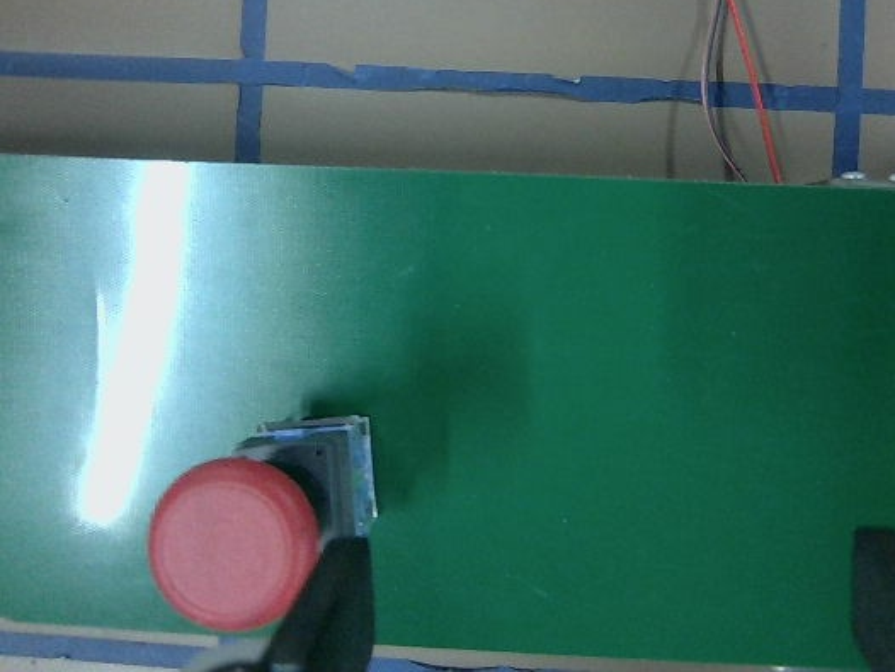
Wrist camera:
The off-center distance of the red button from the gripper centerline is 4 inches to the left.
